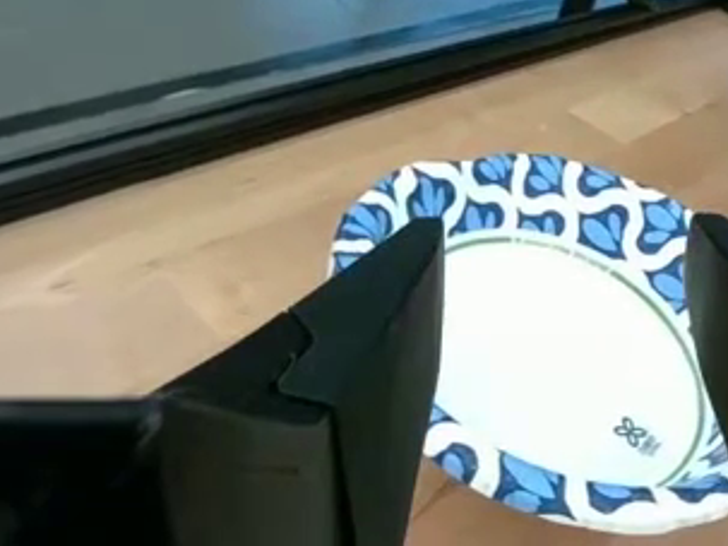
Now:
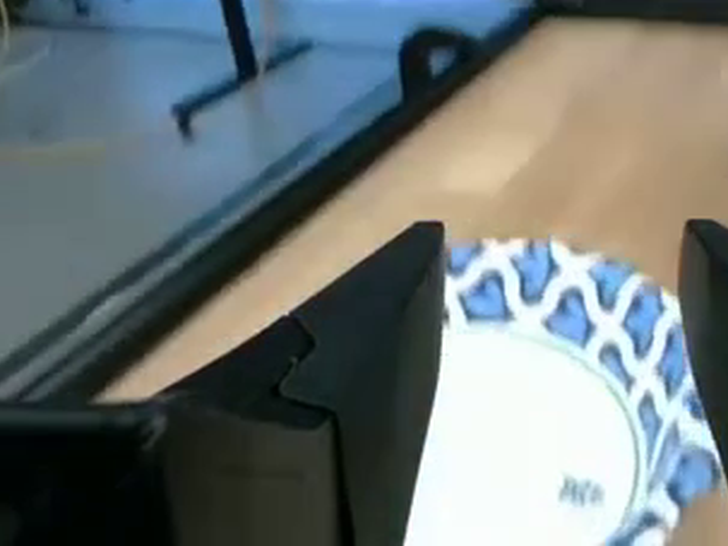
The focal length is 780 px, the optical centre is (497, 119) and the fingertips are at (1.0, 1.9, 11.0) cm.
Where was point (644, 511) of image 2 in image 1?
[716, 477]
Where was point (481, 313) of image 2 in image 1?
[592, 242]
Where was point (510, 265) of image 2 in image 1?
[639, 208]
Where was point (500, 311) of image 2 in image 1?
[613, 247]
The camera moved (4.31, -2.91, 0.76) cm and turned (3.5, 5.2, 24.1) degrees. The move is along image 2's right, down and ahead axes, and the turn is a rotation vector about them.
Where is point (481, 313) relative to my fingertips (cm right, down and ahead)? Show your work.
Match in image 1: (592, 242)
Lens distortion: small
Corrected for the turn = (592, 242) rotated by (-3.5, -5.2, -24.1) degrees = (575, 253)
Parallax in x = 575 - 481 = 94 px
Pixels from centre = 575 - 497 = 78 px
Depth = (focal length * move right - pixels from centre * move ahead) / parallax = (780 * 4.31 - 78 * 0.76) / 94 = (3361.8 - 59.28) / 94 = 3302.52 / 94 = 35.1 cm
Right of the camera = (x - centre x) * depth / focal length = (481 - 497) * 35.1 / 780 = -0.7 cm
Down from the camera = (y - centre y) * depth / focal length = (313 - 119) * 35.1 / 780 = 8.7 cm
Offset = (right, down, depth) - fingertips = (-0.7, 8.7, 35.1) - (1.0, 1.9, 11.0) = (-1.7, 6.8, 24.1) cm
Between the fingers? no
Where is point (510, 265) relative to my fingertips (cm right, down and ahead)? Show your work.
Match in image 1: (639, 208)
Lens distortion: small
Corrected for the turn = (639, 208) rotated by (-3.5, -5.2, -24.1) degrees = (603, 203)
Parallax in x = 603 - 510 = 93 px
Pixels from centre = 603 - 497 = 106 px
Depth = (focal length * move right - pixels from centre * move ahead) / parallax = (780 * 4.31 - 106 * 0.76) / 93 = (3361.8 - 80.56) / 93 = 3281.24 / 93 = 35.3 cm
Right of the camera = (x - centre x) * depth / focal length = (510 - 497) * 35.3 / 780 = 0.6 cm
Down from the camera = (y - centre y) * depth / focal length = (265 - 119) * 35.3 / 780 = 6.6 cm
Offset = (right, down, depth) - fingertips = (0.6, 6.6, 35.3) - (1.0, 1.9, 11.0) = (-0.4, 4.7, 24.3) cm
Between the fingers? no
